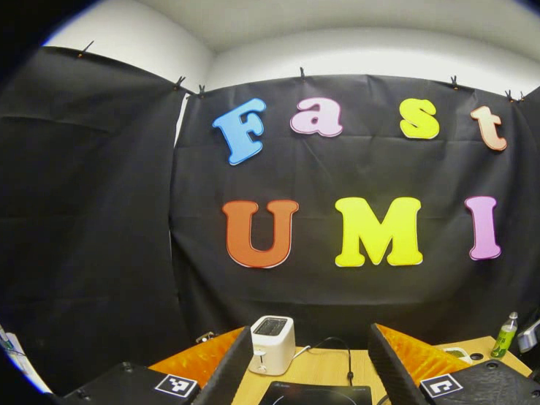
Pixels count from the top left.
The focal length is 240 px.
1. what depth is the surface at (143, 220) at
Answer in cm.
84.8 cm.
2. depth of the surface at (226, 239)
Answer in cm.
91.2 cm.
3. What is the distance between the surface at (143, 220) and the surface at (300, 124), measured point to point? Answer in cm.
77.6 cm.
